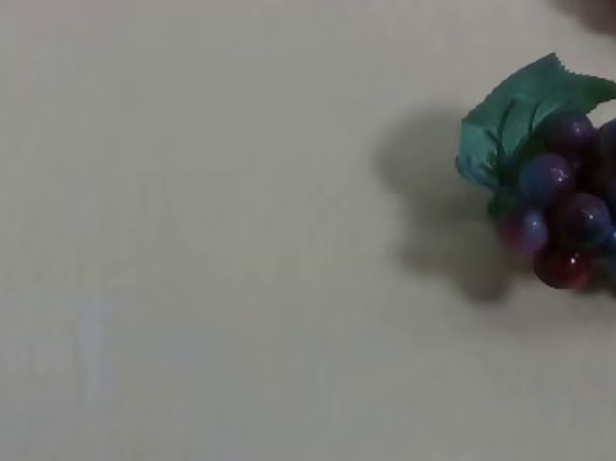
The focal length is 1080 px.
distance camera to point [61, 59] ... 46.4 centimeters
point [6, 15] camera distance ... 47.5 centimeters
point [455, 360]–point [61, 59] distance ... 21.1 centimeters
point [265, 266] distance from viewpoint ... 41.5 centimeters
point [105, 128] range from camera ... 44.6 centimeters
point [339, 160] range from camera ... 44.5 centimeters
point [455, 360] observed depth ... 40.0 centimeters
